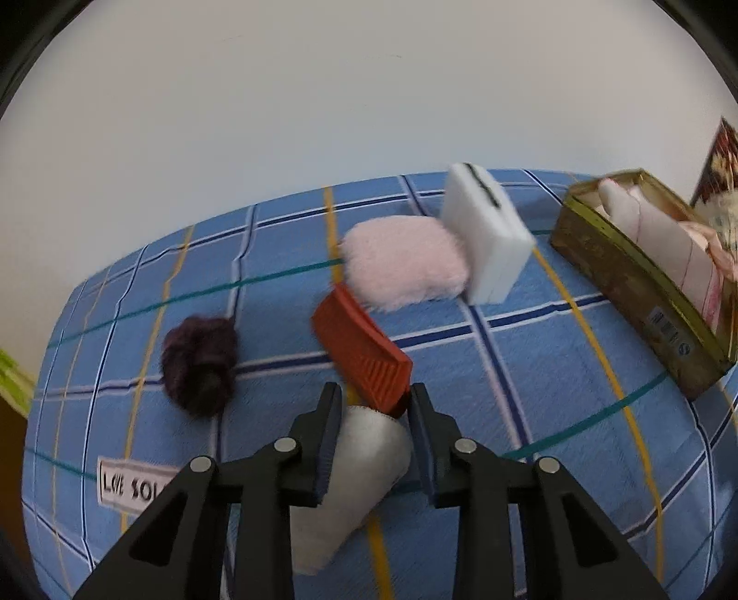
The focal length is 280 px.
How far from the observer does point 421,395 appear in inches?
4.20

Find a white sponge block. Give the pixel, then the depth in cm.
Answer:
(483, 230), 13.7 cm

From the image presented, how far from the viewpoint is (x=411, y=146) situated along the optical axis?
25.9 centimetres

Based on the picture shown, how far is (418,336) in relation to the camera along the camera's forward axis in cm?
16.4

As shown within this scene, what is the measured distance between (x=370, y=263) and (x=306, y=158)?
0.558 ft

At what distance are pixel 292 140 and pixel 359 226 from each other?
140 mm

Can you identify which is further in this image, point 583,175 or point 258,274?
point 583,175

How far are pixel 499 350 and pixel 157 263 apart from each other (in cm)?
33.3

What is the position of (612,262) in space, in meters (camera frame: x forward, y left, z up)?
(0.147, -0.174, 0.039)

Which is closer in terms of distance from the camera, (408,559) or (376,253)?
(408,559)

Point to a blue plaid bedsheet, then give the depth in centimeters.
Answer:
(530, 369), 14.4 centimeters

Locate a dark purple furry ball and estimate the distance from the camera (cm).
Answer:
[197, 363], 13.9 cm

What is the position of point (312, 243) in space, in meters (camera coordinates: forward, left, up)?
(0.230, 0.048, 0.061)

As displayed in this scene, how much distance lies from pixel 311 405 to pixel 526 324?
139 mm

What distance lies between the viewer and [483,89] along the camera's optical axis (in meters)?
0.207

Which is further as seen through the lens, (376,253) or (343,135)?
(343,135)

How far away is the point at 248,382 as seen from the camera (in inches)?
6.20

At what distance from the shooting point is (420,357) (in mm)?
156

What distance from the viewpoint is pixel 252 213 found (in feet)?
0.883

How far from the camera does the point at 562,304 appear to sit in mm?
167

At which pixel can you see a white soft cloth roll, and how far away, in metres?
[364,467], 0.100 metres

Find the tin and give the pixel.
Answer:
(613,272)
